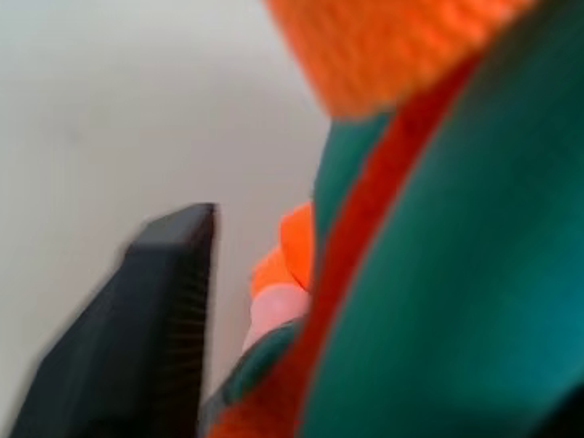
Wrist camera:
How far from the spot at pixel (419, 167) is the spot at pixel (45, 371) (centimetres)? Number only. 4.4
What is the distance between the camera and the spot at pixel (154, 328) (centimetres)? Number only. 6.7
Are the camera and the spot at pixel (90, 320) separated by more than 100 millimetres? No.
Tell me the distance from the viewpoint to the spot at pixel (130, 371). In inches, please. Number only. 2.5
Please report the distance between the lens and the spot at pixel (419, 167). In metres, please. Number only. 0.062
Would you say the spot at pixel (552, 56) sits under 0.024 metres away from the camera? No.
